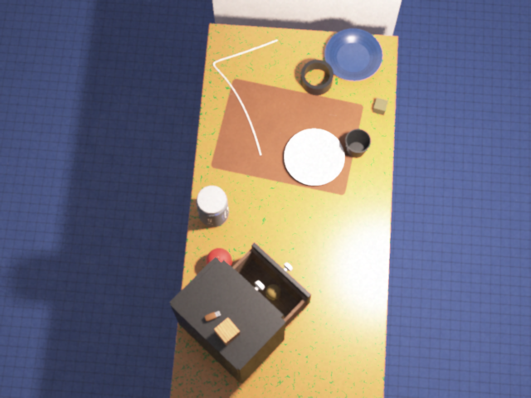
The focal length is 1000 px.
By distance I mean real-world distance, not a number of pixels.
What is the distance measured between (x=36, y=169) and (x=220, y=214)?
1.121 meters

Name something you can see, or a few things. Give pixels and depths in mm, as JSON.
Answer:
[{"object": "block", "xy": [380, 106], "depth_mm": 2994}, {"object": "ball", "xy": [273, 292], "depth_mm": 2798}]

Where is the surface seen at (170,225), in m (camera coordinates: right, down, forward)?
(-0.340, 0.097, 3.598)

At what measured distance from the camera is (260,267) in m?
2.864

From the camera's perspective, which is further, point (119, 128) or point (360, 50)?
point (119, 128)

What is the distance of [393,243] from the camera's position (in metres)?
3.576

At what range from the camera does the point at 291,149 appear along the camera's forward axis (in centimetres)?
297.7

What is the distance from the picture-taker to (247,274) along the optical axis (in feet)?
9.376

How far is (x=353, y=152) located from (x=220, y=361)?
715mm

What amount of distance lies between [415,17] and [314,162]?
3.744 ft

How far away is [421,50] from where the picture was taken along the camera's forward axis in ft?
12.502

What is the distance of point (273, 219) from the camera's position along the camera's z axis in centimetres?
292.4

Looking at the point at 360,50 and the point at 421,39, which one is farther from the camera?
the point at 421,39

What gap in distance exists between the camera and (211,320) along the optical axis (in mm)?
2562

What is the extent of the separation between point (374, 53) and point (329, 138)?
316 millimetres

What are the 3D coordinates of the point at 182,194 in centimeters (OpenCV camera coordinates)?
(-30.2, -1.7, 363.5)

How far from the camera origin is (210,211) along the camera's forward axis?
2790 mm

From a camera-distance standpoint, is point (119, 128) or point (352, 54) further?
point (119, 128)
